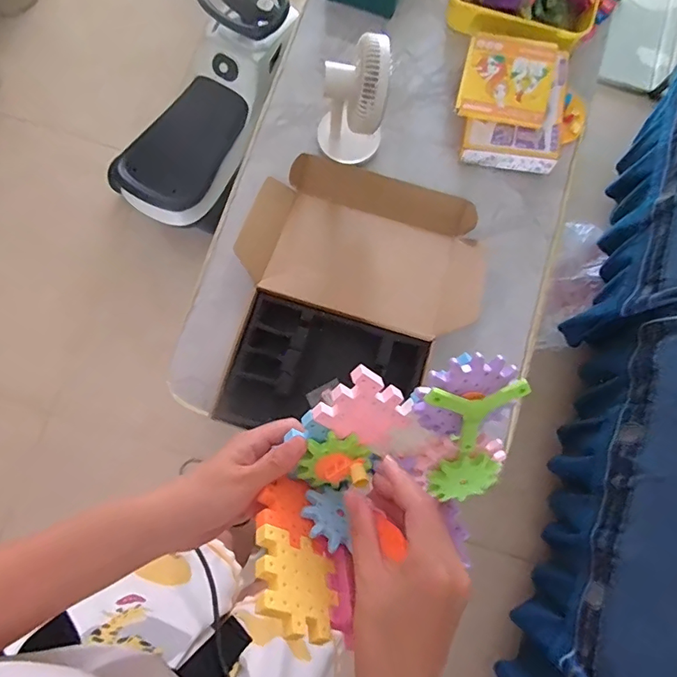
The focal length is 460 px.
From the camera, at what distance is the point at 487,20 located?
102.1cm

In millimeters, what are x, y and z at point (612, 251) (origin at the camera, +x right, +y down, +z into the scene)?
(766, -242, 1291)

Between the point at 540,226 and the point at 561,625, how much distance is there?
0.867 meters

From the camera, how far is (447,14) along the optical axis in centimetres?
105.3

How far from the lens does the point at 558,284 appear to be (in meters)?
1.332

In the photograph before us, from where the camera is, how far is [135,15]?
1.415 m

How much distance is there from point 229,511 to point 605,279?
1295 mm

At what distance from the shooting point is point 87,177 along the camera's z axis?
145.0 cm

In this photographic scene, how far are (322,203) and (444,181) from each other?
0.929 ft

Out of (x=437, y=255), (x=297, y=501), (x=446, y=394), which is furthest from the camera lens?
(x=437, y=255)

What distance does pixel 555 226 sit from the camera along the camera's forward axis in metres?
0.993

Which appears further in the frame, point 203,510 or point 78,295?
point 78,295

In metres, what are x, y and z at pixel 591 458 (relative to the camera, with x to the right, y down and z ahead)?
(0.590, 0.280, 1.081)

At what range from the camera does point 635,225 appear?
120.0 centimetres

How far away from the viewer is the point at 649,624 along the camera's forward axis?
91.0 centimetres

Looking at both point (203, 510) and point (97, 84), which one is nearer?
point (203, 510)

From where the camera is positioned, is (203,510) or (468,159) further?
(468,159)

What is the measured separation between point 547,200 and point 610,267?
407 mm

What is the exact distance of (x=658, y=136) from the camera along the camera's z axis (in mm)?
1216

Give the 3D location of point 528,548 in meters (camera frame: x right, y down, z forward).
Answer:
(0.504, 0.556, 1.226)

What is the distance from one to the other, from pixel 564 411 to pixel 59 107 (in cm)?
175.1

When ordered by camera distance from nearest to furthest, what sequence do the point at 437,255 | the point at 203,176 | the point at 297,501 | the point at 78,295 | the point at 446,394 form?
1. the point at 446,394
2. the point at 297,501
3. the point at 437,255
4. the point at 203,176
5. the point at 78,295

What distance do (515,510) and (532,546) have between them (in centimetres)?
10.9
